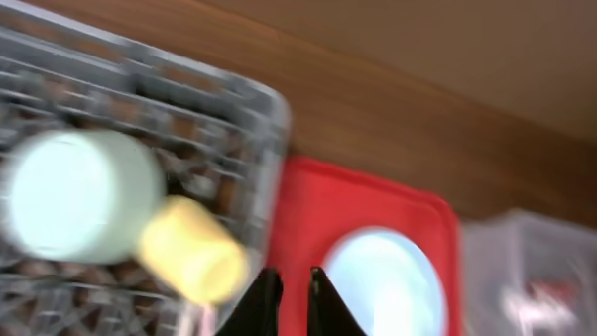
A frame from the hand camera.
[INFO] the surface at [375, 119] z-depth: 20 inches
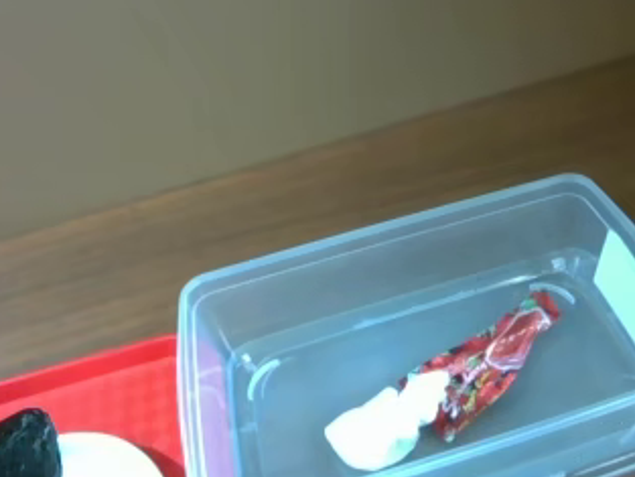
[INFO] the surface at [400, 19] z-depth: 26 inches
